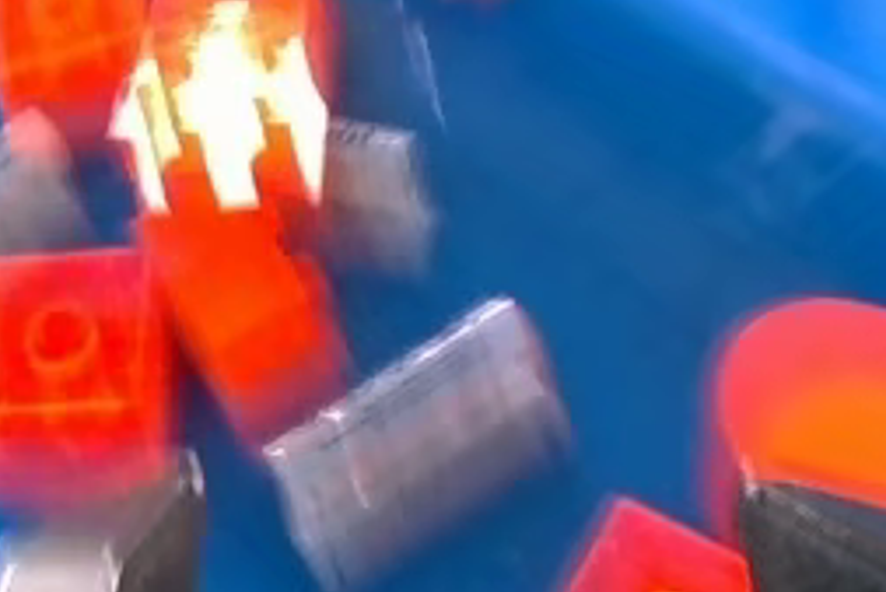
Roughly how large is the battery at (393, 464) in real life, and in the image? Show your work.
Actual size ≈ 4.5 cm
Edge pixels: (292, 531), (547, 364)
Size in the image = √((547 - 292)² + (531 - 364)²) = 305 px
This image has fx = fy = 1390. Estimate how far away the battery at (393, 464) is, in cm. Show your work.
Distance from the camera = focal length × actual size / size in the image = 1390 × 4.5 / 305 = 20.5 cm
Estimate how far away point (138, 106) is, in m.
0.229
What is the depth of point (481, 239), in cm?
21.7
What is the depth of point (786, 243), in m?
0.206
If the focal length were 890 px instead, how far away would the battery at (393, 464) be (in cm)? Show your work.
Distance from the camera = focal length × actual size / size in the image = 890 × 4.5 / 305 = 13.1 cm
